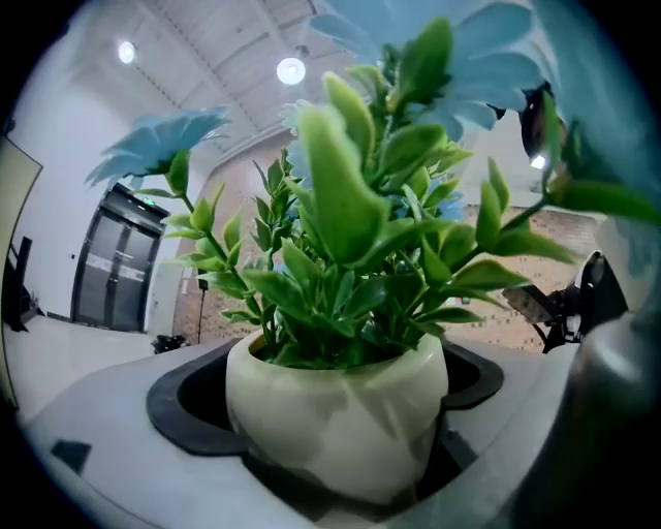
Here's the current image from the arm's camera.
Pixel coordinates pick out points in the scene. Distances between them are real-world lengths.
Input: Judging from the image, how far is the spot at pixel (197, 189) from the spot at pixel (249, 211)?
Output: 3.37 m
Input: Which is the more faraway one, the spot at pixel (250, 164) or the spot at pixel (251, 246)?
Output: The spot at pixel (250, 164)
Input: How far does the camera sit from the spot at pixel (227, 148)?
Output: 4.04 m
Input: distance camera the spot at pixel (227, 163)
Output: 3.80 m
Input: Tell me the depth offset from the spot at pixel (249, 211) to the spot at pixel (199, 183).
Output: 1.25 m
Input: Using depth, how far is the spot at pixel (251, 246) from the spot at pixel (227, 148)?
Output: 4.75 m
